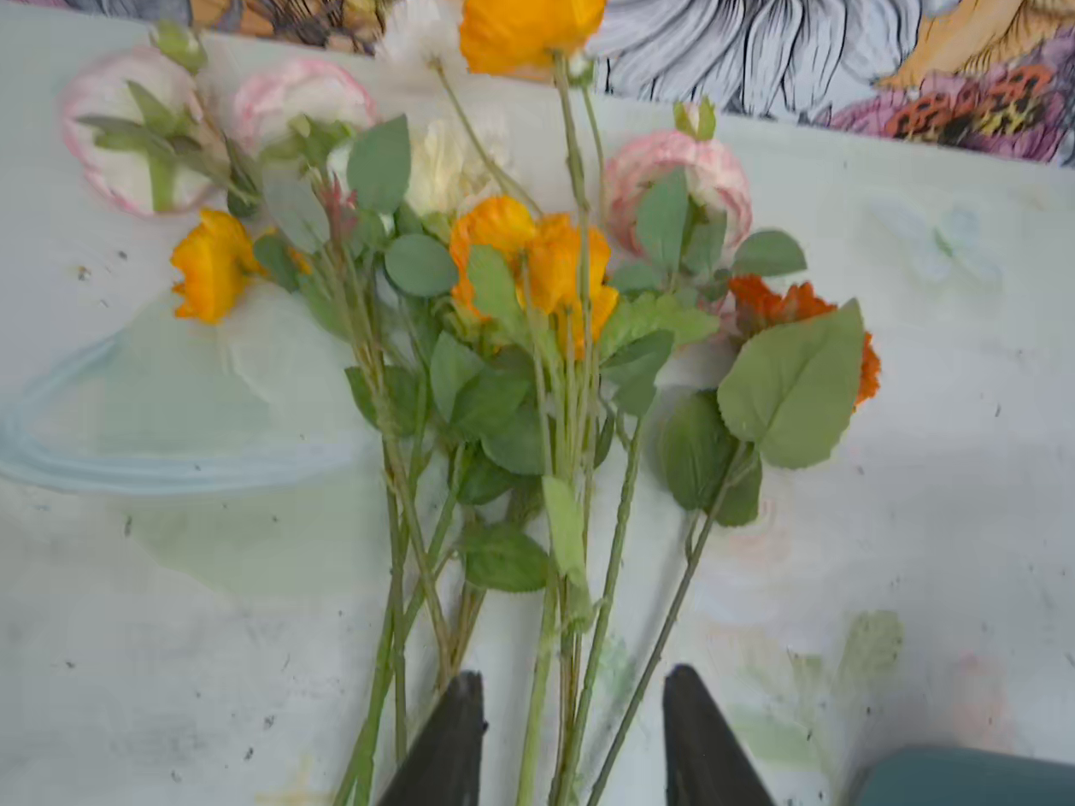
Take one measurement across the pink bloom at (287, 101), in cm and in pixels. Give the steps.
True size ≈ 6.5 cm
Edges: (233, 114), (361, 85)
Size in the image = √((361 - 233)² + (114 - 85)²) = 131 px
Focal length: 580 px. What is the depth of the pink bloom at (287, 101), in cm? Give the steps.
Depth = focal length · true size / size in the image = 580 · 6.5 / 131 = 28.8 cm
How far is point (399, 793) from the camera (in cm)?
6.9
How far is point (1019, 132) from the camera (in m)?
0.57
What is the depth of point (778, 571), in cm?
31.6
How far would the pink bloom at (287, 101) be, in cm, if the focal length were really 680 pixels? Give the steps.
Depth = focal length · true size / size in the image = 680 · 6.5 / 131 = 33.7 cm
